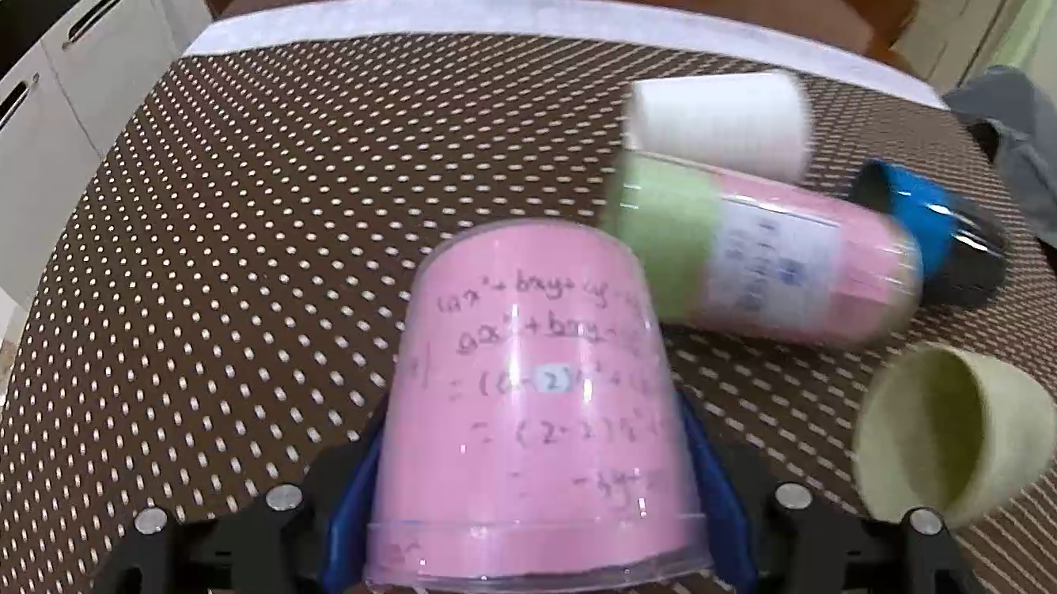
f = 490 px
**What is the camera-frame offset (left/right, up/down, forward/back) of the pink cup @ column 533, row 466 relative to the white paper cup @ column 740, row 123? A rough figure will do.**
left 10 cm, down 10 cm, back 15 cm

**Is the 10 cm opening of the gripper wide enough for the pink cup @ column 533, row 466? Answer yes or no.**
yes

